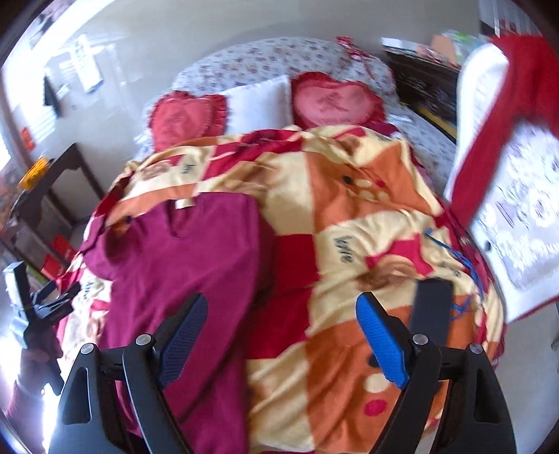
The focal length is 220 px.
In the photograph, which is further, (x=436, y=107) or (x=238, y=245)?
(x=436, y=107)

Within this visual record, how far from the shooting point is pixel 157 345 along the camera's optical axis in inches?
2.59

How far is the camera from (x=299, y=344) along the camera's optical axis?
0.906 ft

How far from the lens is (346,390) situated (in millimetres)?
232

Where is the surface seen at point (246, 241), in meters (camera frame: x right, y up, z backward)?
(-0.059, -0.026, -0.382)

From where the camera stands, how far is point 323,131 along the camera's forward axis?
0.645 m

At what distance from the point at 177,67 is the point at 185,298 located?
4.467 ft

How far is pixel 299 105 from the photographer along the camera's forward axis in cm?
87.8

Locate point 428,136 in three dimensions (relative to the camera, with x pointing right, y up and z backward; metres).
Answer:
(0.598, 0.375, -0.683)

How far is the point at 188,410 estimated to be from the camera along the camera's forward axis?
212mm

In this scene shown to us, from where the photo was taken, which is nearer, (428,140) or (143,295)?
(143,295)

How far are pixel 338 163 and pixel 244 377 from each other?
540mm

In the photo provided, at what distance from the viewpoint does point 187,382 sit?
0.243 metres

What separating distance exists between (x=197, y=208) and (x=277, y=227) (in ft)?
0.622

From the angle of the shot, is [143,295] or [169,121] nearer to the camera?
[143,295]

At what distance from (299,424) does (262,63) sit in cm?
120.9

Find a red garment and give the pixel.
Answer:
(493, 136)

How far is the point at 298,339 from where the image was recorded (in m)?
0.286
